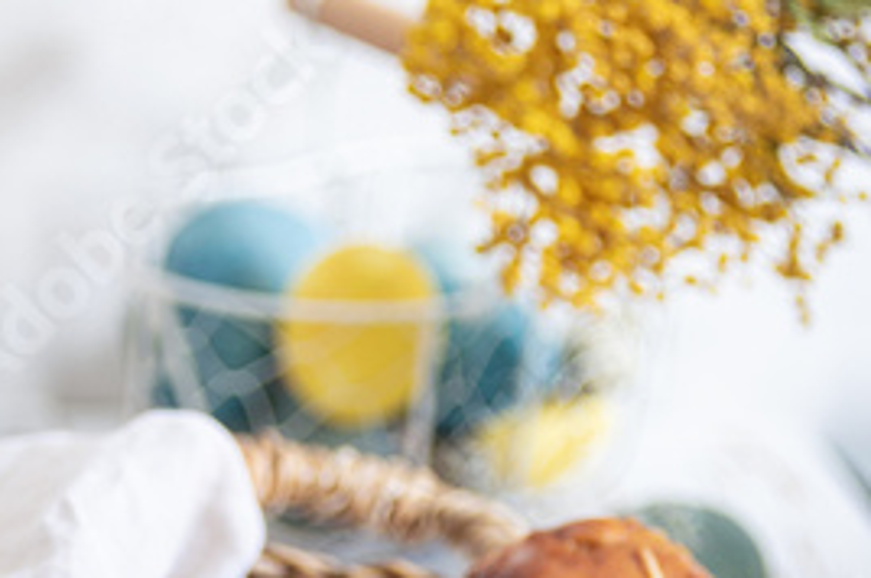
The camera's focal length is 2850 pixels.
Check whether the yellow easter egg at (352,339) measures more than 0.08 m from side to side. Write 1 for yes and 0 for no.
0
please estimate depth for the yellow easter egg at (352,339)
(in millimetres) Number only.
795
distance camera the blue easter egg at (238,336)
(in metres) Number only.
0.810
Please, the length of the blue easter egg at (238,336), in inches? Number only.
2.5
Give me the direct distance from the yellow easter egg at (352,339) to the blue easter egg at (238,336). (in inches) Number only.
1.4
